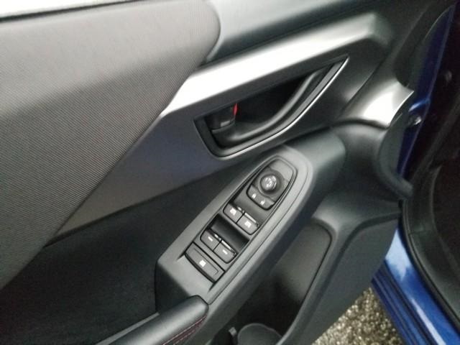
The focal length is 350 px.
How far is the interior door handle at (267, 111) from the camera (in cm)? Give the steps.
Edges: (205, 124), (329, 69)
Actual size ≈ 16.9 cm
Size in pixels = √((329 - 205)² + (124 - 69)²) = 136 px
Depth = focal length · actual size / size in pixels = 350 · 16.9 / 136 = 43.5 cm
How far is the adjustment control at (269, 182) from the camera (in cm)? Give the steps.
Edges: (269, 174), (269, 193)
Actual size ≈ 2.4 cm
Size in pixels = 193 - 174 = 19 px
Depth = focal length · actual size / size in pixels = 350 · 2.4 / 19 = 44.2 cm
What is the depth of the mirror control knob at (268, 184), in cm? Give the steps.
Edges: (269, 174), (269, 193)
Actual size ≈ 2.4 cm
Size in pixels = 193 - 174 = 19 px
Depth = focal length · actual size / size in pixels = 350 · 2.4 / 19 = 44.2 cm
